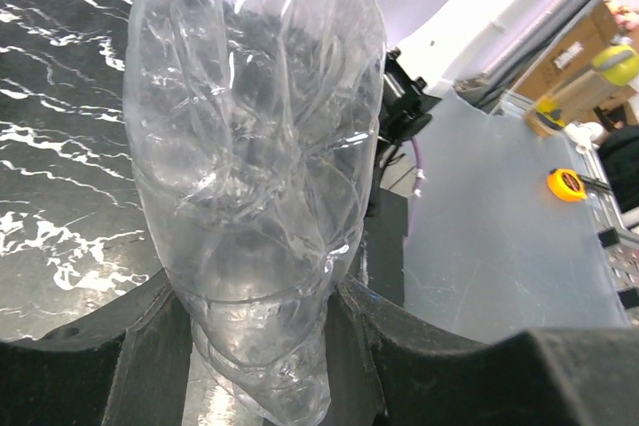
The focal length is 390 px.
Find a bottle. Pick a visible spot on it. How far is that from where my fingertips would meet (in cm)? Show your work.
Where the fingertips would meet: at (257, 262), depth ≈ 14.9 cm
Bottle: at (598, 80), depth ≈ 62.9 cm
Forward = object depth - fingertip depth = 62.9 - 14.9 = 48.0 cm
Right of the fingertips ≈ 55.9 cm
Down from the fingertips ≈ -24.4 cm
Total distance = sqrt(forward^2 + right^2 + down^2) = sqrt(48.0^2 + 55.9^2 + (-24.4)^2) = 77.6 cm
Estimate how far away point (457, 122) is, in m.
0.673
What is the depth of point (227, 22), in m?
0.077
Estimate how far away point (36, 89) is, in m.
0.433
